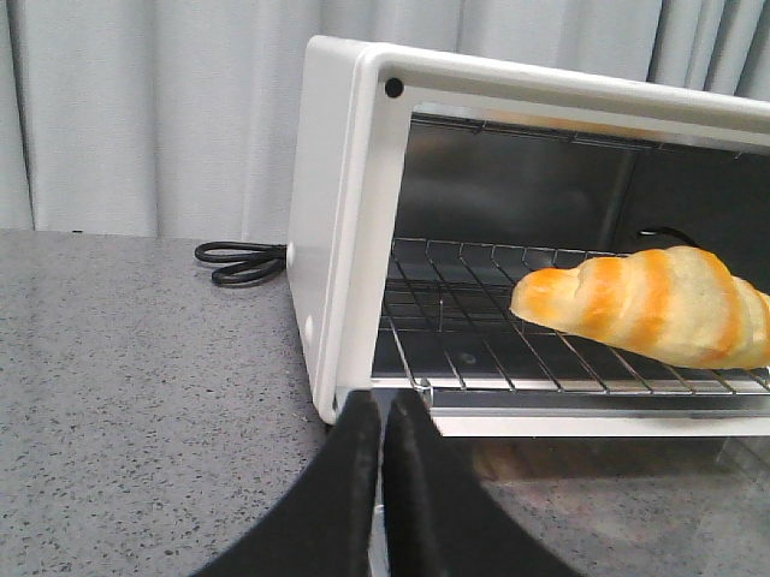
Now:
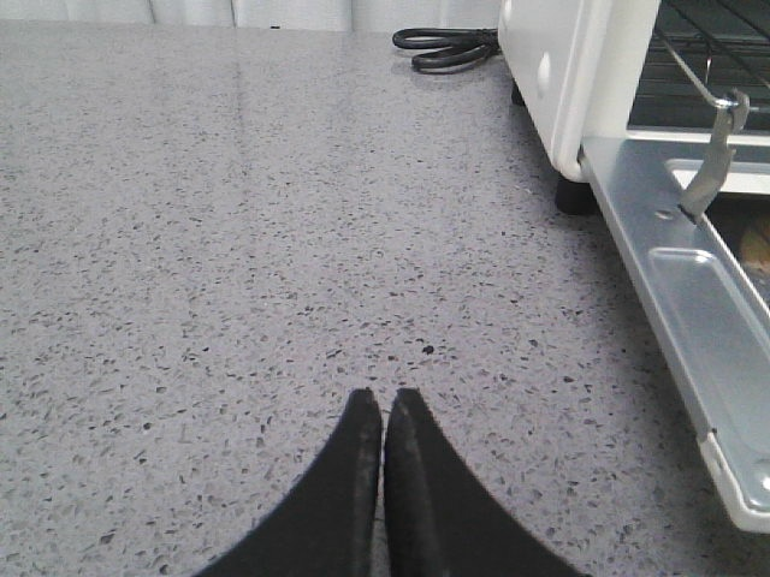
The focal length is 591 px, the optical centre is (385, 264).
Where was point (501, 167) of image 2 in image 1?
[283, 393]
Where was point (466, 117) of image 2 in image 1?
[257, 337]
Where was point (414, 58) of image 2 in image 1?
[214, 273]
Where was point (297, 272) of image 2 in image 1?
[73, 537]
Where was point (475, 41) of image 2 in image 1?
[270, 256]
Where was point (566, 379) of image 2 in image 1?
out of view
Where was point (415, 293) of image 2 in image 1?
[190, 549]
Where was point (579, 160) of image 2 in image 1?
[334, 408]
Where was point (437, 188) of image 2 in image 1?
[222, 421]
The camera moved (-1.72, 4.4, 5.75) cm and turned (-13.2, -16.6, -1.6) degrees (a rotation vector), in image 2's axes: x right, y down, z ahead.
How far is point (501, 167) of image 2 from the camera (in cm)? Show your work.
Match in image 1: (283, 393)
Lens distortion: small
Without the rotation = (283, 393) rotated by (13.2, 16.6, 1.6) degrees = (455, 253)
Parallax in y = 253 - 167 = 86 px
Pixels from centre = 253 - 264 = -11 px
Depth = (focal length * move down - pixels from centre * move ahead) / parallax = (591 * 4.4 - (-11) * 5.75) / 86 = (2600.4 - (-63.25)) / 86 = 2663.65 / 86 = 31.0 cm
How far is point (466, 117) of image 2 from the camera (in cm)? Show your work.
Match in image 1: (257, 337)
Lens distortion: small
Without the rotation = (257, 337) rotated by (13.2, 16.6, 1.6) degrees = (431, 198)
Parallax in y = 198 - 117 = 81 px
Pixels from centre = 198 - 264 = -66 px
Depth = (focal length * move down - pixels from centre * move ahead) / parallax = (591 * 4.4 - (-66) * 5.75) / 81 = (2600.4 - (-379.5)) / 81 = 2979.9 / 81 = 36.8 cm
